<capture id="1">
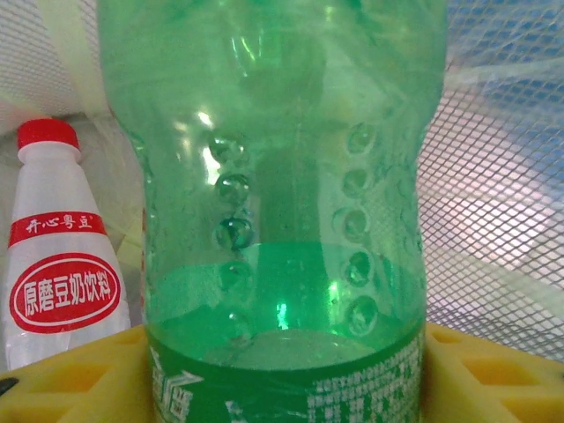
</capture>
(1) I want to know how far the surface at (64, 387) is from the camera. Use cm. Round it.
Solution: 7 centimeters
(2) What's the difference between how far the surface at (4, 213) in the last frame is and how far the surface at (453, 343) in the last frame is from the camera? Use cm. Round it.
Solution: 13 centimeters
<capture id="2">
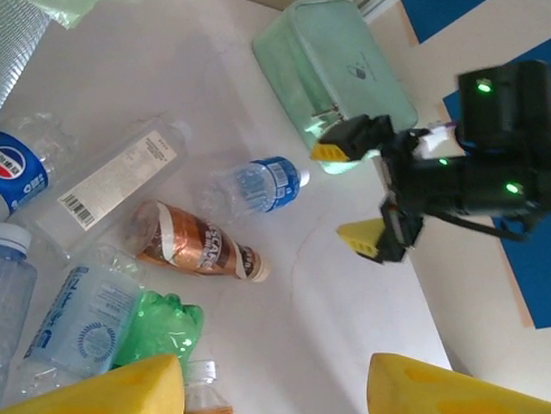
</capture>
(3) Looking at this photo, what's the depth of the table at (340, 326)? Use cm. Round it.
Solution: 59 centimeters
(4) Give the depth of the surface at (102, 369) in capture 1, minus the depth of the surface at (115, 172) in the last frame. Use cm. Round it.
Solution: -31 centimeters
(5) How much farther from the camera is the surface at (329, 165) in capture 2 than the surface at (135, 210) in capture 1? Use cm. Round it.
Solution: 43 centimeters
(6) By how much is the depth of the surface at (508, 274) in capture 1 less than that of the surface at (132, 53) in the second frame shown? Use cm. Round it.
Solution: 38 centimeters
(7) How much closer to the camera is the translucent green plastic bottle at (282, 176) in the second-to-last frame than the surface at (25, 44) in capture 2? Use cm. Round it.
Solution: 18 centimeters
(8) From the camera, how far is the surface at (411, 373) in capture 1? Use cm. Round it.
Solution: 7 centimeters
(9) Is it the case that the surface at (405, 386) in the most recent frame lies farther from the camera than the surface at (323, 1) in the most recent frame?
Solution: Nope
